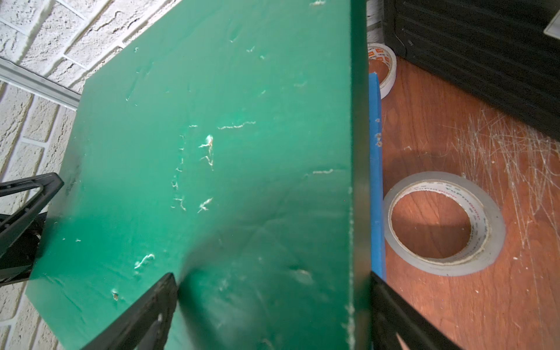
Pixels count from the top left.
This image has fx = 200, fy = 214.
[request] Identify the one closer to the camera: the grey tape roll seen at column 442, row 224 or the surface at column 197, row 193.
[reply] surface at column 197, row 193
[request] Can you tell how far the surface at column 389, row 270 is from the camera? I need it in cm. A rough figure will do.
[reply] 24
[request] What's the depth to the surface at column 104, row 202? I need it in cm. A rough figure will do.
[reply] 16
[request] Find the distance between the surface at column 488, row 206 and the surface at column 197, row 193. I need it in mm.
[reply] 254
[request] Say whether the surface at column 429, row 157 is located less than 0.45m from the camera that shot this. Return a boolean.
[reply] true
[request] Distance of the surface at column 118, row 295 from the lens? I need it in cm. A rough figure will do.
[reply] 12
